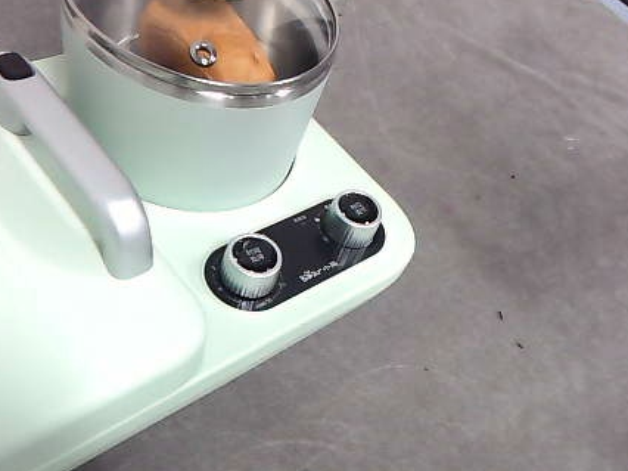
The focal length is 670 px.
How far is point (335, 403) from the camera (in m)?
0.427
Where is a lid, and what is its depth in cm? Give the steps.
Location: (238, 43)
Opposite edges: (84, 43), (335, 43)
Size in the image = 335 - 84 = 251 px
Real size: about 14.6 cm
Distance from the camera = focal length * real size / size in the image = 670 * 14.6 / 251 = 39.0 cm
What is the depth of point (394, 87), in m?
0.631
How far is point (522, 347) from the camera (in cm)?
49.1
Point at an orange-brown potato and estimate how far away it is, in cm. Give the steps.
Location: (182, 18)
Opposite edges: (143, 14), (270, 62)
Size in the image = sqrt((270 - 143)^2 + (62 - 14)^2) = 136 px
Real size: about 7.4 cm
Distance from the camera = focal length * real size / size in the image = 670 * 7.4 / 136 = 36.5 cm
